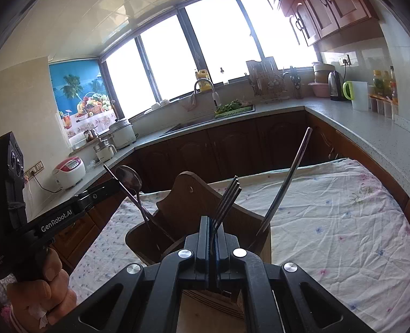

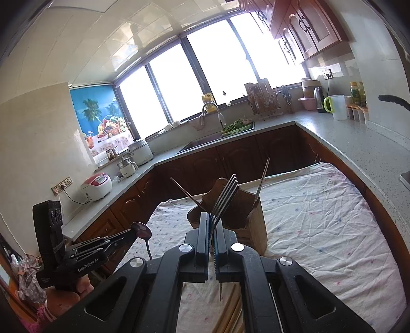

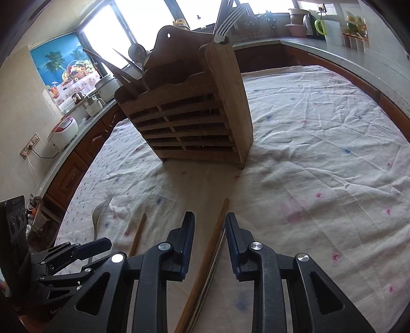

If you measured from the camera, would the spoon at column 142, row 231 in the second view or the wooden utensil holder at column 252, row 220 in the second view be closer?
the spoon

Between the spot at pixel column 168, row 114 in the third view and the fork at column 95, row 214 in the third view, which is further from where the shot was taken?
the fork at column 95, row 214 in the third view

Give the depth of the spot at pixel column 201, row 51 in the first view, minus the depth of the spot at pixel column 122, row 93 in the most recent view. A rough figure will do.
1.36 m

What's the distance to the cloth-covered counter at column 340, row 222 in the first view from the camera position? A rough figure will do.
0.21 m

